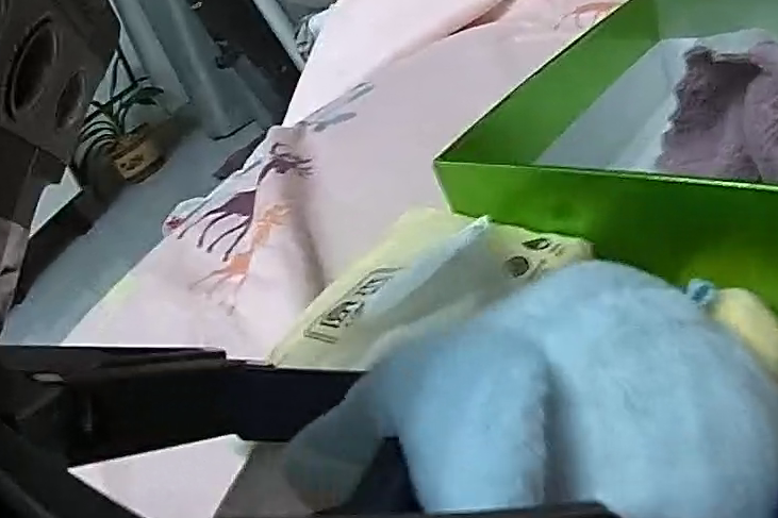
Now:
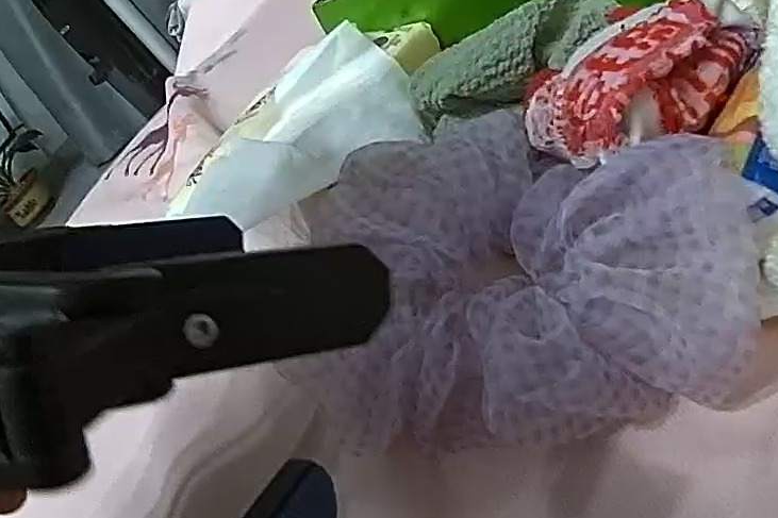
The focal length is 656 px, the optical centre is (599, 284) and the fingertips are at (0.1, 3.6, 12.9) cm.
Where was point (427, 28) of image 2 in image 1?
[586, 248]
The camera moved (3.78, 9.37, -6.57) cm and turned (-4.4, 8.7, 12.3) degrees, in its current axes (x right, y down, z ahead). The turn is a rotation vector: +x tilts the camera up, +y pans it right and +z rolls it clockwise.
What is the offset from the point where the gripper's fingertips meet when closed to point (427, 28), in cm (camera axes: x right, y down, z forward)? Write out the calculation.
Same point in image 1: (586, 248)
Lens distortion: too large to triangulate
Estimated depth ≈ 27.7 cm
Right of the camera ≈ -7.9 cm
Down from the camera ≈ -11.8 cm
From the fingertips = (right, down, depth) - fingertips = (-7.9, -11.8, 27.7) - (0.1, 3.6, 12.9) = (-8.0, -15.4, 14.8) cm
Between the fingers? no
